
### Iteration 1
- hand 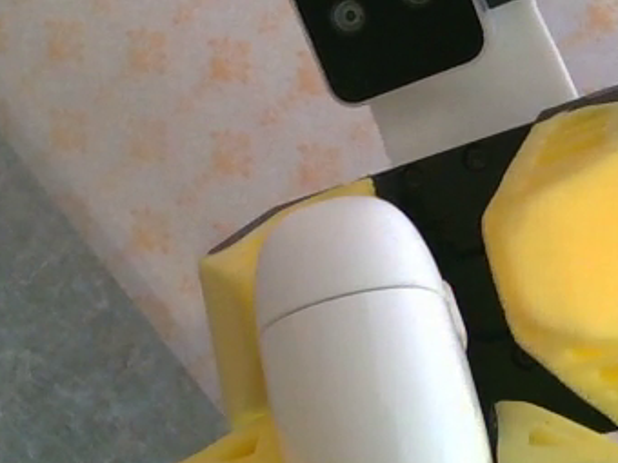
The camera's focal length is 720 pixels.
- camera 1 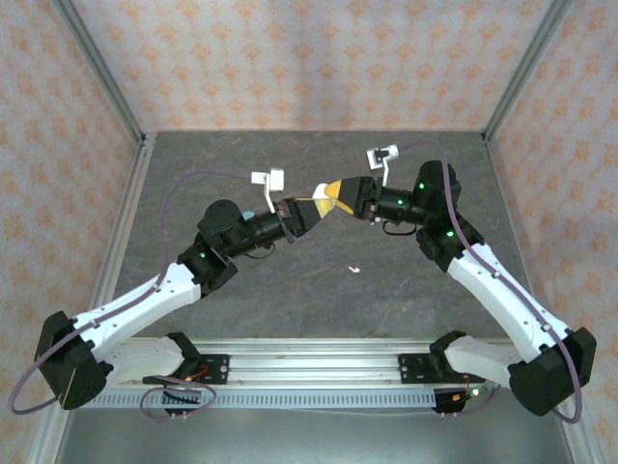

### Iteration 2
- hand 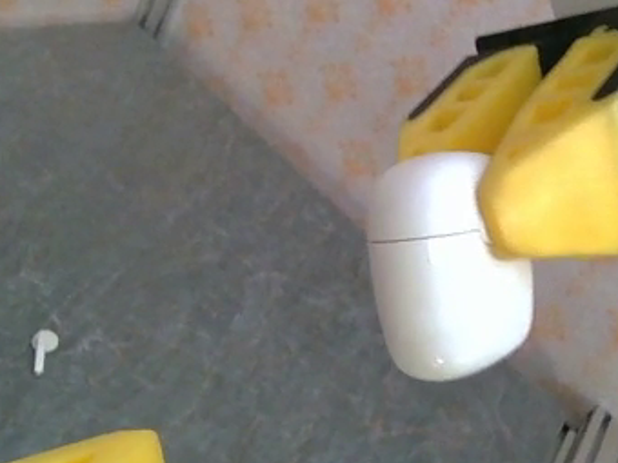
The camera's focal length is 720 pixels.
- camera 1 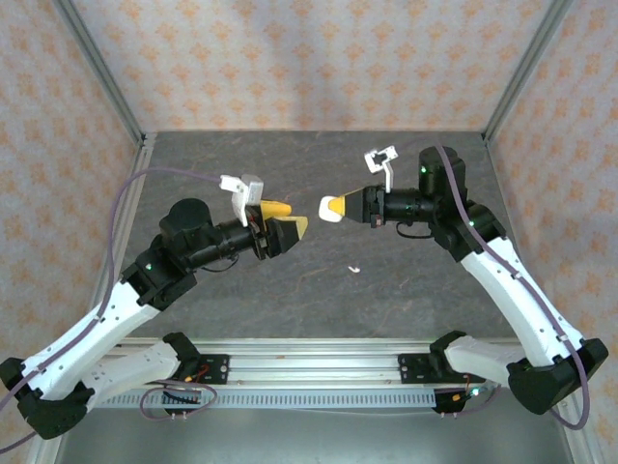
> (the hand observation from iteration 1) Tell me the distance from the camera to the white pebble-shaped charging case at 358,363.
2.7 in
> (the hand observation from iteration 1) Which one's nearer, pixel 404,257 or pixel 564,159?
pixel 404,257
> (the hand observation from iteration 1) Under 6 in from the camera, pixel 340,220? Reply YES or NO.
YES
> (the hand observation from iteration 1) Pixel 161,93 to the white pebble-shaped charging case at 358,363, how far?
28.5 in
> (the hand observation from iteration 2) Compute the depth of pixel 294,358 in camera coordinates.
24.7 in
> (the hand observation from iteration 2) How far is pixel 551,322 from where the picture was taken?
30.6 in
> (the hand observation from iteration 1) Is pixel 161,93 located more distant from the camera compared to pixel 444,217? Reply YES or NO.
YES
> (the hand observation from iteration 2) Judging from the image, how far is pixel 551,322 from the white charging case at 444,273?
27.4 in
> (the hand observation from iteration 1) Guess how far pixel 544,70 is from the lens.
6.5 in
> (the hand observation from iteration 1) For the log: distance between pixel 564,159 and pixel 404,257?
1.5 in
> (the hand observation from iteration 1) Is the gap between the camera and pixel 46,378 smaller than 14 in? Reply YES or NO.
NO
